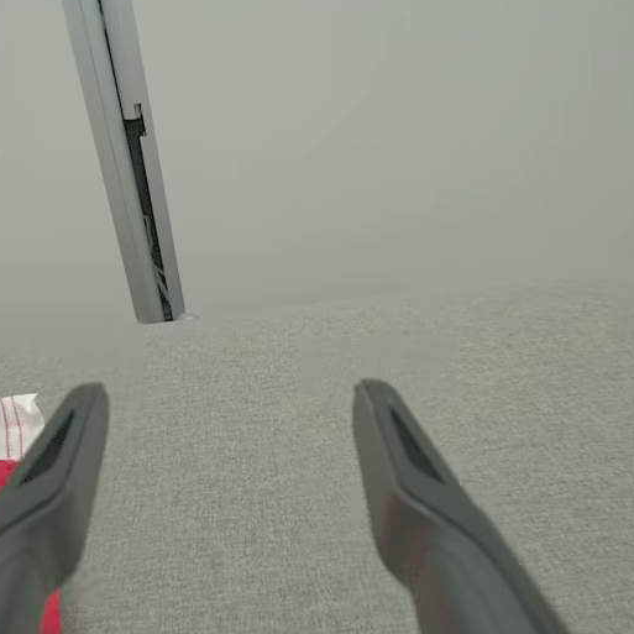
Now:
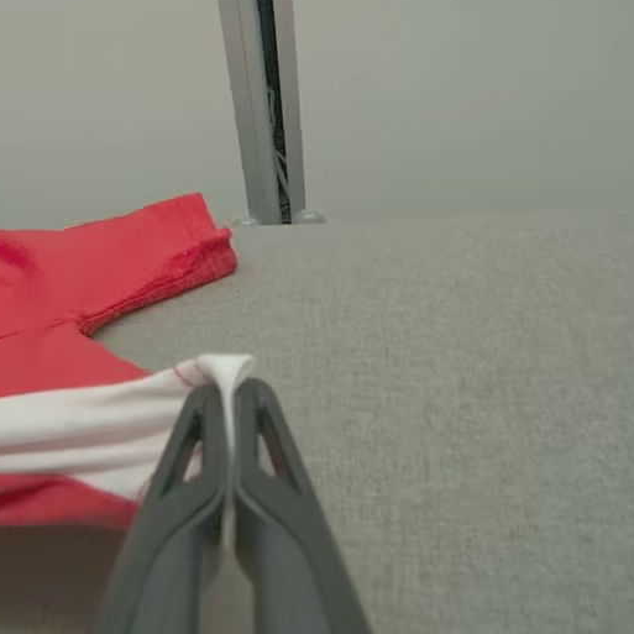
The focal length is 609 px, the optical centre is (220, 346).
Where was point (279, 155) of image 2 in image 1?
[158, 269]
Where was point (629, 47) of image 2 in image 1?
[415, 174]
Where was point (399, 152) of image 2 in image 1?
[256, 262]
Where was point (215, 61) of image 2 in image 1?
[97, 196]
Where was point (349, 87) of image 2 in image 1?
[209, 213]
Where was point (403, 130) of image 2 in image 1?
[257, 244]
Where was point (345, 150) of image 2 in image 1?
[212, 262]
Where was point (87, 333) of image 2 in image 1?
hidden
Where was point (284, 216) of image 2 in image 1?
[167, 320]
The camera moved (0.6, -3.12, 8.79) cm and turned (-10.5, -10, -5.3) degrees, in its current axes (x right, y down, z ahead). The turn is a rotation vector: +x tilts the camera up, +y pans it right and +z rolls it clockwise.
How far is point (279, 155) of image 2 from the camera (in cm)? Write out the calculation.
In image 1: (158, 269)
Lens distortion: small
Corrected for the turn = (158, 269) rotated by (10.5, 10, 5.3) degrees = (277, 151)
Parallax in y = 151 − 155 = -4 px, too small to triangulate
Depth by eye ≈ 66.9 cm
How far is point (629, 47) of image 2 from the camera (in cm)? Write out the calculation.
In image 1: (415, 174)
Lens distortion: too large to triangulate
Depth by eye ≈ 53.4 cm
